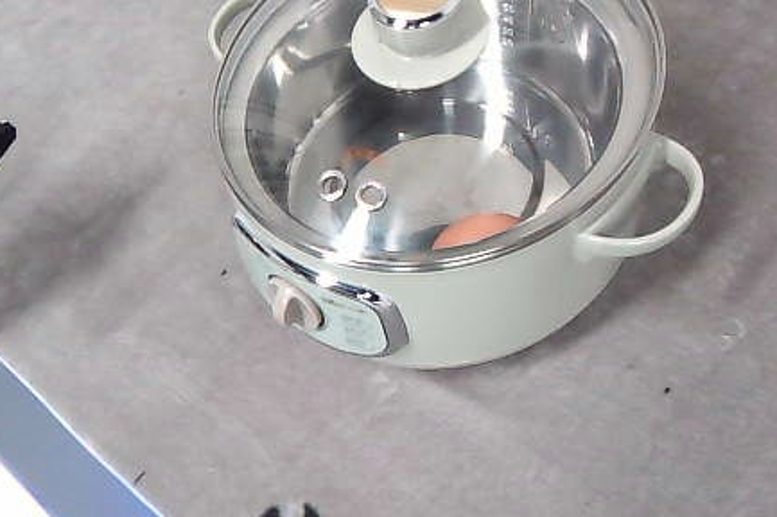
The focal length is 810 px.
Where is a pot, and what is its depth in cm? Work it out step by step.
Location: (456, 286)
Edges: (231, 198), (662, 90)
Apparent span = √((662 - 231)² + (198 - 90)²) = 444 px
Physical span ≈ 22.3 cm
Depth = focal length · physical span / apparent span = 810 · 22.3 / 444 = 40.7 cm
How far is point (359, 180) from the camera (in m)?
0.544
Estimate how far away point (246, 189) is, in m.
0.445
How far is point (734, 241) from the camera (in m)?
0.506
